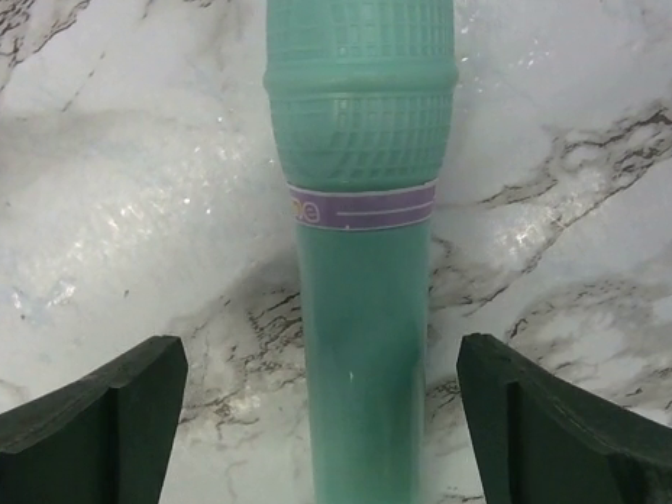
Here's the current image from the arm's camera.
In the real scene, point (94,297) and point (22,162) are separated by 46mm, point to point.
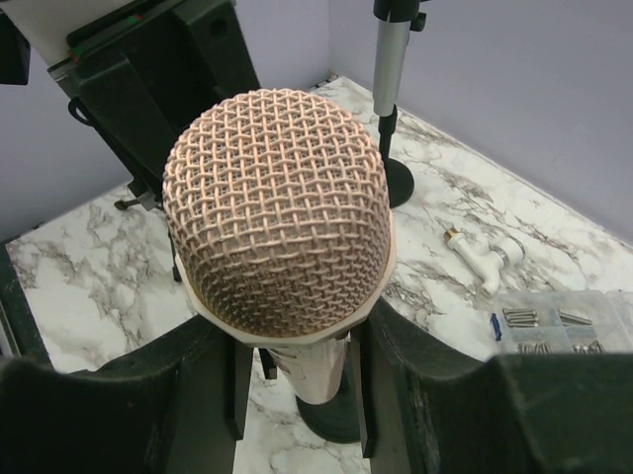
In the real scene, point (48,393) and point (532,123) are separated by 680mm, point to point.
